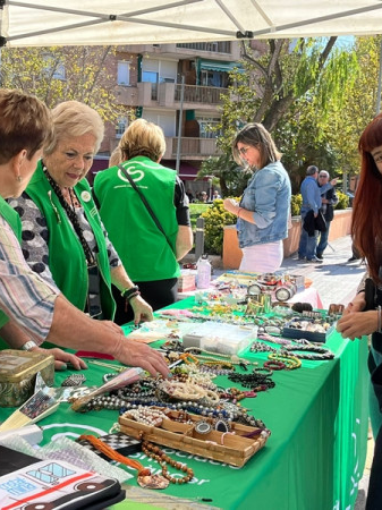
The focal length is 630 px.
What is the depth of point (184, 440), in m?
1.605
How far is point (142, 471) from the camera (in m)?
1.481
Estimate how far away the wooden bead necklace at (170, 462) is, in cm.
152.1
